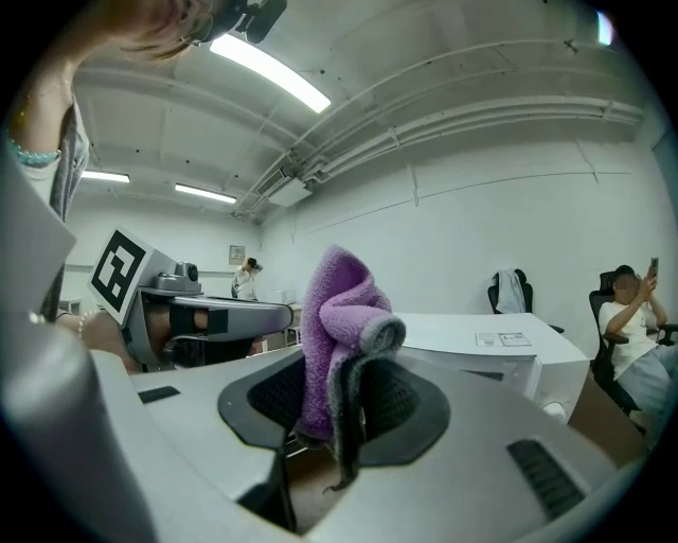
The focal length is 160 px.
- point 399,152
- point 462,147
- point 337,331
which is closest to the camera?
point 337,331

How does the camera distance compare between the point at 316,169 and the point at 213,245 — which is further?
the point at 213,245

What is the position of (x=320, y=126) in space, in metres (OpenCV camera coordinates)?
(-0.309, -2.223, 2.026)

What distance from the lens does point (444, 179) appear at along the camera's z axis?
5.304 feet

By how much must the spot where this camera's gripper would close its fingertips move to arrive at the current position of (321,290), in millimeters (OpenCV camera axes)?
(-4, -40, -10)

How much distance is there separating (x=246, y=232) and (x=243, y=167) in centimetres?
207.1

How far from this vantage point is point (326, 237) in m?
2.820

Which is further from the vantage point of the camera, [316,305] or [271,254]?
[271,254]

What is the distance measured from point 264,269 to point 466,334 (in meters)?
4.808

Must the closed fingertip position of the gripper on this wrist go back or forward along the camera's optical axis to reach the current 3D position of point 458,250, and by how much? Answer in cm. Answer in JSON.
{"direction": "forward", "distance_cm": 142.2}

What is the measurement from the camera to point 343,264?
0.339 ft

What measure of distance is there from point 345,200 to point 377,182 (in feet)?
2.028

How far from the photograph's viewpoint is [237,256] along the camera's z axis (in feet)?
13.214

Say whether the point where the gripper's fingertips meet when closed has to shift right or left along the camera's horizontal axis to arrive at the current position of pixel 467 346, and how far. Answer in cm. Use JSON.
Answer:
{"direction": "right", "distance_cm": 21.0}

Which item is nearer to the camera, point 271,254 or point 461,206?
point 461,206

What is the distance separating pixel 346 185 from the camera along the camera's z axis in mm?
2601

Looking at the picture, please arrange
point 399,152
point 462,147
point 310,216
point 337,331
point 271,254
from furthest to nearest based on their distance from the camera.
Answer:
point 271,254 > point 310,216 > point 399,152 > point 462,147 > point 337,331

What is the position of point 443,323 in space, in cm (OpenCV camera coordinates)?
(25.2, 13.7, 34.0)

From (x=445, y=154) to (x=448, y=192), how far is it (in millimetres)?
573

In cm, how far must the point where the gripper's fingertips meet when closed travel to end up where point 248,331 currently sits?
6.7

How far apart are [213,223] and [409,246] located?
4.551 m

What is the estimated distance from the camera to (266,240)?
14.405 feet

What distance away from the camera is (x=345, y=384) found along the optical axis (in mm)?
76

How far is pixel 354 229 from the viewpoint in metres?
2.454

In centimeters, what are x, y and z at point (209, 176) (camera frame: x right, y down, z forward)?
(-268.5, -187.6, 246.8)

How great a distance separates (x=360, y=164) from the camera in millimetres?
2439

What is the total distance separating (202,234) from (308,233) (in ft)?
9.290
